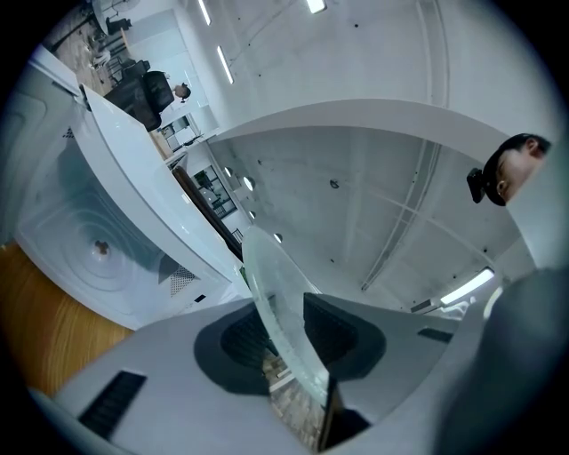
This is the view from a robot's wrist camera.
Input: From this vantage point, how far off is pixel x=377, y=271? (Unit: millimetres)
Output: 3113 mm
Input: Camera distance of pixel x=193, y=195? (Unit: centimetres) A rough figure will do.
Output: 55 cm
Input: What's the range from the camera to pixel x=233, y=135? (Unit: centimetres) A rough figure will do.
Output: 262 cm
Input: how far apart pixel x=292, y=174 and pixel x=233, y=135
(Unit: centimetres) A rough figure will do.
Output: 171 cm
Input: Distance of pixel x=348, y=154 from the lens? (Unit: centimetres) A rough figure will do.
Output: 188 cm
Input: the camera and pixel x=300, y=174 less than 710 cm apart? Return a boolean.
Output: True
